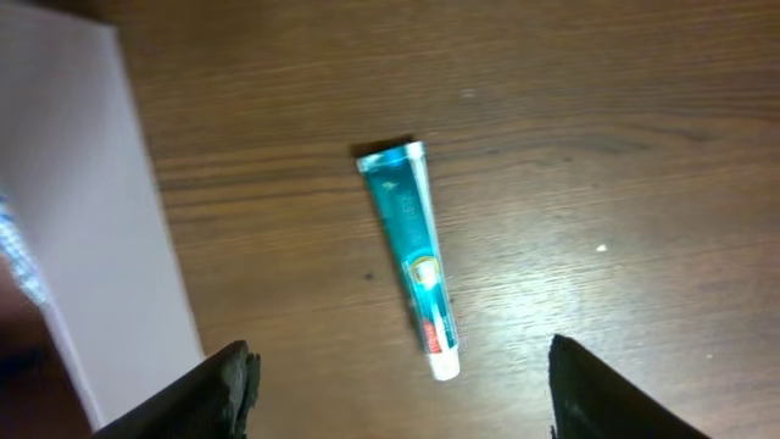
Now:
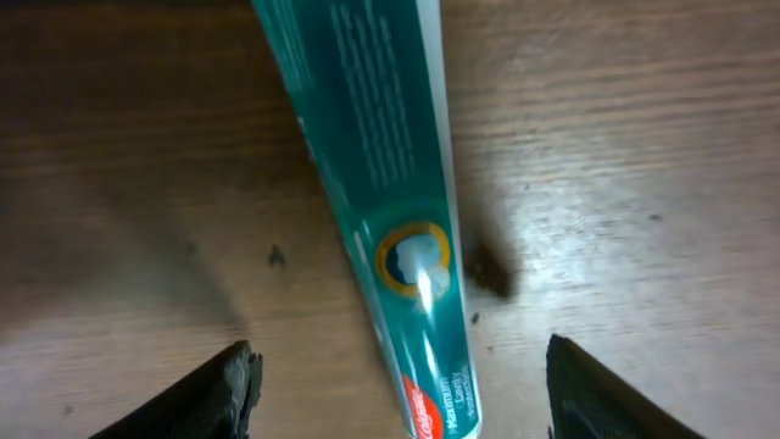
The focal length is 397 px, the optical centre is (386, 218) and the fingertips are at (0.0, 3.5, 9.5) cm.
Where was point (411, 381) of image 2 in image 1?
[426, 320]
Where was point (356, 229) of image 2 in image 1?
[403, 261]
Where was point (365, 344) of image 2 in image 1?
[404, 315]
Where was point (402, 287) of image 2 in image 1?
[421, 280]
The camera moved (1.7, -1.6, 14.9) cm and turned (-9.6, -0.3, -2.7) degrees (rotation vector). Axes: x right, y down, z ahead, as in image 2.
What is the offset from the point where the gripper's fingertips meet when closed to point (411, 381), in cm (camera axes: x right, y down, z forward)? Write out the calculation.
Same point in image 1: (426, 320)
Lens distortion: small
With the camera's turn undone = (426, 320) rotated by (9.6, 0.3, 2.7) degrees = (424, 253)
Shift in y = 253 - 381 = -128 px
Pixels from centre = 253 - 218 = 35 px
Depth = (focal length · move down - pixels from centre · move ahead) / shift = (397 · (-1.6) - 35 · 14.9) / (-128) = (-635.2 - 521.5) / (-128) = -1156.7 / (-128) = 9.0 cm
Right of the camera = (x - centre x) · depth / focal length = (411 - 386) · 9.0 / 397 = 0.6 cm
Down from the camera = (y - centre y) · depth / focal length = (381 - 218) · 9.0 / 397 = 3.7 cm
From the fingertips = (right, down, depth) - fingertips = (0.6, 3.7, 9.0) - (0.0, 3.5, 9.5) = (0.6, 0.2, -0.5) cm
If I closed now, would that point be between the fingertips? yes
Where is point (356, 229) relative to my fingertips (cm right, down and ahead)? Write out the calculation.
Same point in image 1: (403, 261)
Lens distortion: small
With the camera's turn undone = (403, 261) rotated by (9.6, 0.3, 2.7) degrees = (405, 195)
Shift in x = 405 - 356 = 49 px
Pixels from centre = 405 - 386 = 19 px
Depth = (focal length · move right - pixels from centre · move ahead) / shift = (397 · 1.7 - 19 · 14.9) / 49 = (674.9 - 283.1) / 49 = 391.8 / 49 = 8.0 cm
Right of the camera = (x - centre x) · depth / focal length = (356 - 386) · 8.0 / 397 = -0.6 cm
Down from the camera = (y - centre y) · depth / focal length = (229 - 218) · 8.0 / 397 = 0.2 cm
From the fingertips = (right, down, depth) - fingertips = (-0.6, 0.2, 8.0) - (0.0, 3.5, 9.5) = (-0.6, -3.3, -1.5) cm
If I closed now, would that point be between the fingertips? no
